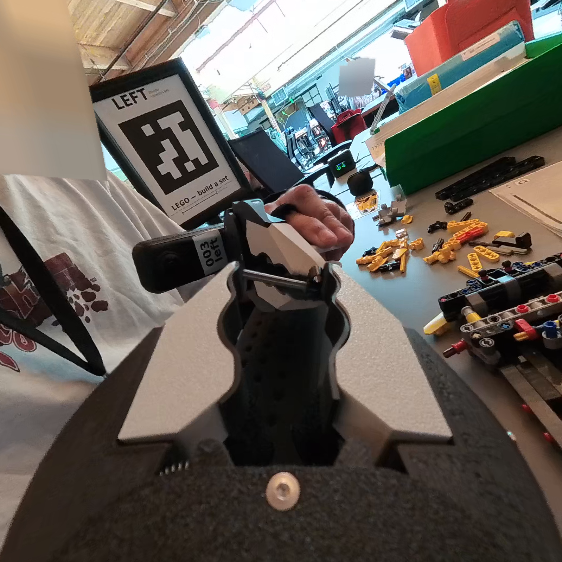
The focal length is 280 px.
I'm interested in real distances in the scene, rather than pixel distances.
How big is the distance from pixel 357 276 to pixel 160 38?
603.4 centimetres

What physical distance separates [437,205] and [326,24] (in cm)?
608.3

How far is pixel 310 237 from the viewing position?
0.637 ft

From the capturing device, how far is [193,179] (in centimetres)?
67.3

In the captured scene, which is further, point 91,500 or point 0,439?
point 0,439

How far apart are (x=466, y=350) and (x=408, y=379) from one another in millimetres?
159

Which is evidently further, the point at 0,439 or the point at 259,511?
the point at 0,439

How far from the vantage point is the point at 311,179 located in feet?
3.996

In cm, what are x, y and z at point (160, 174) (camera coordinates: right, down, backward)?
(-25.8, -22.8, -63.6)

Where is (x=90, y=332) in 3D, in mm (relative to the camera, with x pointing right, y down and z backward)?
(-200, 55, -303)

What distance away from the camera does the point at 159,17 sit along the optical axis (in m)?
4.549

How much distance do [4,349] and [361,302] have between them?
287mm

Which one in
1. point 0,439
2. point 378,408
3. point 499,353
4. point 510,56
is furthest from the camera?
point 510,56

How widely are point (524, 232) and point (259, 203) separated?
232 millimetres

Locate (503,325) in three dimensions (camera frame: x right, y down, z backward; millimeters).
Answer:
(135, 28, -166)

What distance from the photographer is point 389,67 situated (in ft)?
13.753

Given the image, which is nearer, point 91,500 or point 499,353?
point 91,500

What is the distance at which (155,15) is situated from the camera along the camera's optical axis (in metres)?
4.096

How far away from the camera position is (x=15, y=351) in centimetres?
23.7

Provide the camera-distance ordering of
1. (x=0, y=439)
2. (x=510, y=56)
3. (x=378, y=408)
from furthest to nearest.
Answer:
(x=510, y=56) > (x=0, y=439) > (x=378, y=408)

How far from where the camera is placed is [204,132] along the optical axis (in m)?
0.681

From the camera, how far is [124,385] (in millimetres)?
73

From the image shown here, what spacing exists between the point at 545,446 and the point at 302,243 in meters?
0.161
